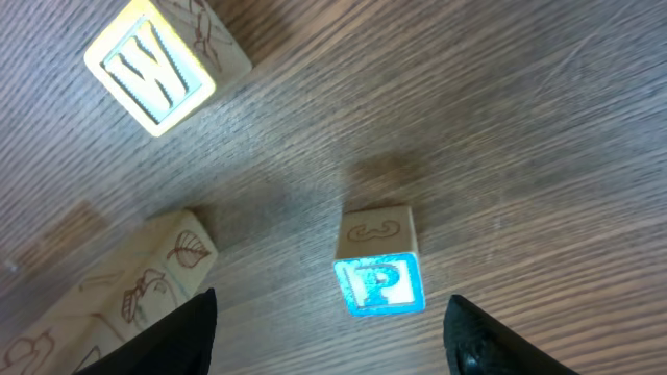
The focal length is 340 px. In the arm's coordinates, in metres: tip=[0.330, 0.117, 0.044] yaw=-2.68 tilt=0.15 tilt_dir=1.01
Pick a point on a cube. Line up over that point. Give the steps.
Cube: at (376, 265)
Spot straight below the gripper: (344, 222)
Error right in the picture ≈ 0.013 m
Error up in the picture ≈ -0.005 m
Picture right, in the arm's axes = (cos(yaw), sin(yaw)) = (cos(-2.68), sin(-2.68)) = (-0.895, -0.445)
Picture up, in the arm's axes = (-sin(yaw), cos(yaw)) = (0.445, -0.895)
Move = error right · picture right + error up · picture up = 0.013 · (-0.895, -0.445) + (-0.005) · (0.445, -0.895) = (-0.014, -0.001) m
Goal = tip + move = (0.330, 0.117) + (-0.014, -0.001) = (0.316, 0.116) m
Length of the move = √((-0.014)² + (-0.001)²) = 0.014 m
Lined up to begin with (within 0.02 m)? 0.014 < 0.02, so yes
